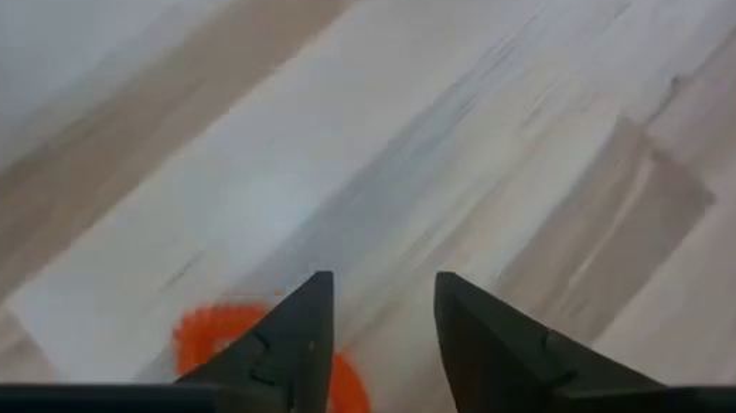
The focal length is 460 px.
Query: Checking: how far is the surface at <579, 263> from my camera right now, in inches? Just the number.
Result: 6.0
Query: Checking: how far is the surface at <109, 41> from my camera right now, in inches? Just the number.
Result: 6.1
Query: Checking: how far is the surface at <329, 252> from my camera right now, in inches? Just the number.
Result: 5.7
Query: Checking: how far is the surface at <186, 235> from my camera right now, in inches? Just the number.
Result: 5.6
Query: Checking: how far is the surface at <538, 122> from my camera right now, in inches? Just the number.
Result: 6.4
